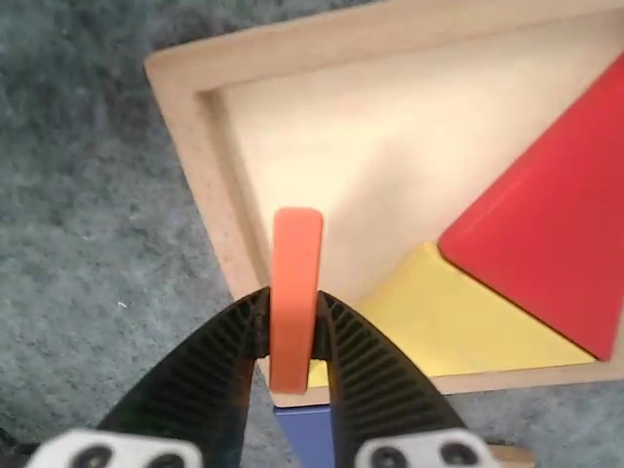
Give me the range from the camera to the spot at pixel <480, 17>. Approx. 99 mm.
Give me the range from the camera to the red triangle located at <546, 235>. Approx. 120 mm.
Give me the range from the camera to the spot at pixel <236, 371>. Approx. 94 mm.
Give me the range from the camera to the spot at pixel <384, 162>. Approx. 119 mm.
